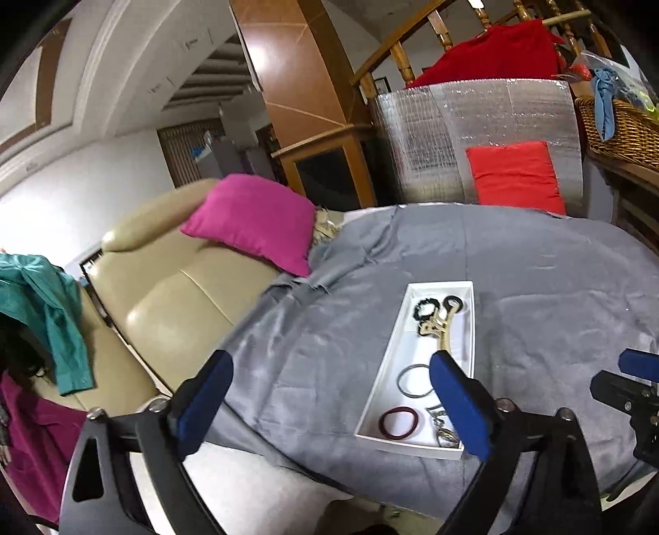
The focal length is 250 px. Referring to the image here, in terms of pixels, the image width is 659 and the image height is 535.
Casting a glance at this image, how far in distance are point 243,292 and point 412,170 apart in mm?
976

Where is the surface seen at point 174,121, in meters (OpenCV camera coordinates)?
(-2.970, -3.089, 3.435)

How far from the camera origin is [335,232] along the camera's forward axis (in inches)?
34.23

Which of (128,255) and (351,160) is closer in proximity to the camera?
(128,255)

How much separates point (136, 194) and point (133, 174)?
37.2cm

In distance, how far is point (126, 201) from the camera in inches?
117.94

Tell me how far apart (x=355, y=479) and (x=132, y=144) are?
5.090 metres

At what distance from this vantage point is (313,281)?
2.337ft

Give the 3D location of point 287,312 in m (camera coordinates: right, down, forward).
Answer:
(-0.106, 0.077, 0.642)

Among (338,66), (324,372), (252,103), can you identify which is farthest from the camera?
(252,103)

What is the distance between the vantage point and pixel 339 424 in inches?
13.81

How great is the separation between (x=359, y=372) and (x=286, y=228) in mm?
500

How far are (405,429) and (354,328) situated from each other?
265 mm

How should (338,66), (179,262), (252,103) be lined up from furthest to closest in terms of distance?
(252,103) > (338,66) > (179,262)

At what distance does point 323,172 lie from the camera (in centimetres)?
112.2

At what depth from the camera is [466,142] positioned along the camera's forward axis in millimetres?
898

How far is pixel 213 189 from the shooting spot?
2.626 feet

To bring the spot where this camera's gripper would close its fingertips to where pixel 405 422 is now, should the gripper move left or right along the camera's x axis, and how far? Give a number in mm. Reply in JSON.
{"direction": "right", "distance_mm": 106}

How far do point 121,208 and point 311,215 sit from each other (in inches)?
156.72

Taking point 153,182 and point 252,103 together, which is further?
point 252,103

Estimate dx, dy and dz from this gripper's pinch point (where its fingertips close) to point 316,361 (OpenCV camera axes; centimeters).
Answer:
(-2.4, 12.2, 35.0)

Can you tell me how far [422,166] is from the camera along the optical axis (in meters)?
1.080

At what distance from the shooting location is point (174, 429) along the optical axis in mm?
60

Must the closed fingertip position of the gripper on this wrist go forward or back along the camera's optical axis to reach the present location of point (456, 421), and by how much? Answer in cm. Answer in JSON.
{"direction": "back", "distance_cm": 4.9}

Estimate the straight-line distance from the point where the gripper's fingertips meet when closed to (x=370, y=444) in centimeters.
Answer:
23.6

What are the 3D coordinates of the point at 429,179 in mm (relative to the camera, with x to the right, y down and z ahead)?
(496, -507, 1104)

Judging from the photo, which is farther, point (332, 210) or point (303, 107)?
point (332, 210)
